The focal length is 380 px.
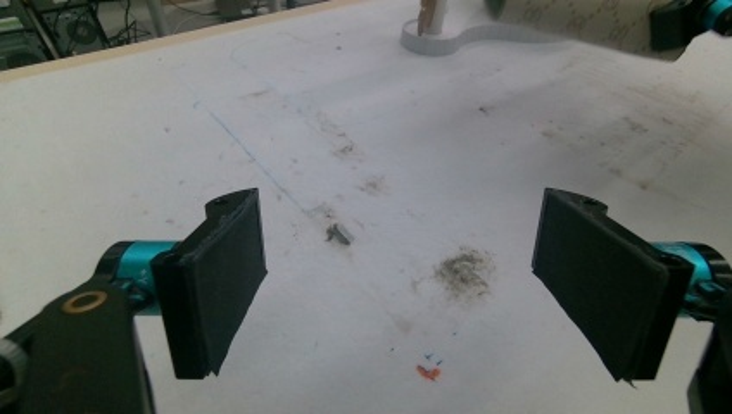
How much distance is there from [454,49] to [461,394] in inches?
12.49

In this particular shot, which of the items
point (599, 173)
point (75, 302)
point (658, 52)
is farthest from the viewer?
point (599, 173)

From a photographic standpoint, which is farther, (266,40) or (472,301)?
(266,40)

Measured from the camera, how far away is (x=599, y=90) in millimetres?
324

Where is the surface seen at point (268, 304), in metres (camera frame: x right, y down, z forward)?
(-0.044, 0.044, 0.169)

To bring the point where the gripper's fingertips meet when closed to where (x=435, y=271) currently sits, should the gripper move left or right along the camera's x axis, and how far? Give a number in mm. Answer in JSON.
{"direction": "right", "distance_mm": 25}

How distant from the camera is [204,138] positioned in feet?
0.827

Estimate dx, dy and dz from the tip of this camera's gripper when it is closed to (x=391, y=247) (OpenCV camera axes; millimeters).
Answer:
(3, 13, 81)

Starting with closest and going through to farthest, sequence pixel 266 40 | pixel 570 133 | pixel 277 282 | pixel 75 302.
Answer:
1. pixel 75 302
2. pixel 277 282
3. pixel 570 133
4. pixel 266 40

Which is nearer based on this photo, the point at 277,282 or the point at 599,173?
the point at 277,282

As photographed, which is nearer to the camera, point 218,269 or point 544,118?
point 218,269

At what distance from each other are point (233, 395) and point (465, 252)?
0.408ft

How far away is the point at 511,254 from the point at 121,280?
17.3cm

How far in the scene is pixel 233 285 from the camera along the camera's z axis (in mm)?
85

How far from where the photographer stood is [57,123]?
25.8 cm

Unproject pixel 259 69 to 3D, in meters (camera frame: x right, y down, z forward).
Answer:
(-0.092, -0.119, 0.324)

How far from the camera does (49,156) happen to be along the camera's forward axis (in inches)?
9.19

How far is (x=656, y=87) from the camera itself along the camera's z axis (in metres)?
0.334

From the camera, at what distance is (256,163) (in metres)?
0.236

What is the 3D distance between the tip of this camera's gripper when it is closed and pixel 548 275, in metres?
0.043

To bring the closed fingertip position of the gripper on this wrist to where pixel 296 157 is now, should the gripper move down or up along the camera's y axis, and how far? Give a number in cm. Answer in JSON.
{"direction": "up", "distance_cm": 3.9}

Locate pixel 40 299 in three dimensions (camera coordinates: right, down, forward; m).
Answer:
(-0.145, 0.041, 0.165)

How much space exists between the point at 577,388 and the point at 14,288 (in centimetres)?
24.7

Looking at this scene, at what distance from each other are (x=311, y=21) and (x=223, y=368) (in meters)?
0.371

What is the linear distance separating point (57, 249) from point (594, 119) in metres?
0.360

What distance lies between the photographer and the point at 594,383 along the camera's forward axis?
0.151 m

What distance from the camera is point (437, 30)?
358 mm
